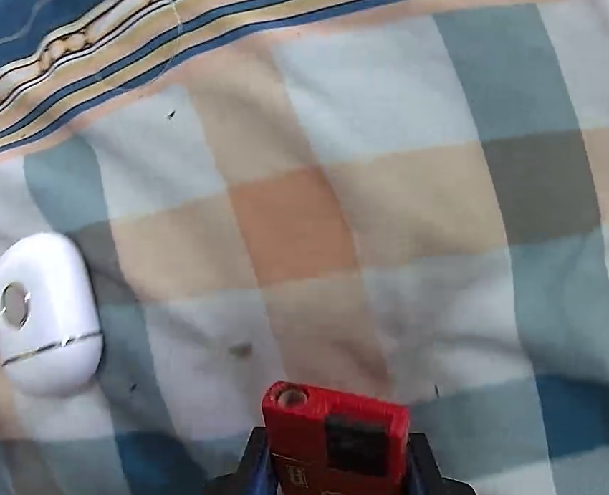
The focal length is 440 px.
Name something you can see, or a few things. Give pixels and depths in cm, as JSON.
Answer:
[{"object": "red lighter", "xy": [342, 473], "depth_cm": 9.4}]

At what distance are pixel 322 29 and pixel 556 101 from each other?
65mm

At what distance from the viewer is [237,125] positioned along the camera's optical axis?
0.393ft

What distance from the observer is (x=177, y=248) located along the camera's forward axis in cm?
12.7

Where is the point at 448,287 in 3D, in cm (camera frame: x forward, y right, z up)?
(11.4, 3.8, -1.0)

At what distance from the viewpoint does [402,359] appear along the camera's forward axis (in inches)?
4.67

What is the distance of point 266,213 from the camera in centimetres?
12.2

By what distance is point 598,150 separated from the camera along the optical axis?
0.325 feet

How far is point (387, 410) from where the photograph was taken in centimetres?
8.9

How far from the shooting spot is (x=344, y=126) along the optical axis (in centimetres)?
11.4

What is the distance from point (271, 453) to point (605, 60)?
0.139 m

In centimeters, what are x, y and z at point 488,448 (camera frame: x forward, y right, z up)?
(11.4, 5.6, -5.9)

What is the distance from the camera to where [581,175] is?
4.01 inches

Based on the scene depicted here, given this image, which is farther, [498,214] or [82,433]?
[82,433]

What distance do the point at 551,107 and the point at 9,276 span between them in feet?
0.564

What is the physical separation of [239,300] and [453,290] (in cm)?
6.0

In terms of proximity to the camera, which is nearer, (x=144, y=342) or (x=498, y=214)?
(x=498, y=214)
